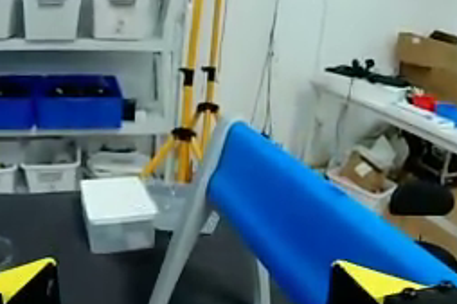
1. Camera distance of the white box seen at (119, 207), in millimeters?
557
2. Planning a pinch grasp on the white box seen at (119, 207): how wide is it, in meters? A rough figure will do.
0.11
